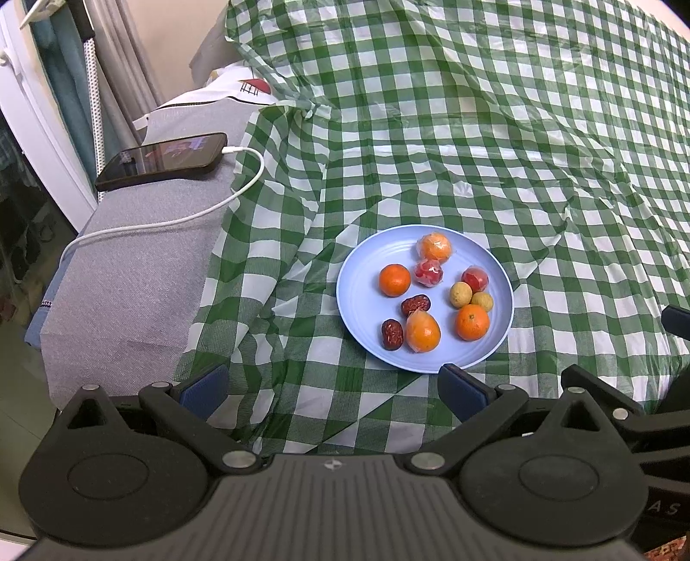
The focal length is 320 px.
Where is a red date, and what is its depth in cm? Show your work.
Location: (391, 330)
Opposite edges: (392, 319), (392, 350)
Size in pixels = 350 - 319 = 31 px
Actual size ≈ 3.1 cm
Depth = focal length · actual size / size in pixels = 320 · 3.1 / 31 = 32.0 cm
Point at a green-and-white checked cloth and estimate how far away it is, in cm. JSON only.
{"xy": [530, 127], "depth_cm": 47.1}
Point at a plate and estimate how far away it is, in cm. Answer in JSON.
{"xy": [365, 308], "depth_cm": 35.3}
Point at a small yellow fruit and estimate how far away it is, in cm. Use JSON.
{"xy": [461, 293], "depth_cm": 33.1}
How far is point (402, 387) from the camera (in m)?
0.296
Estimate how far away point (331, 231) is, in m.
0.438
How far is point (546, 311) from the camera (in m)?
0.324
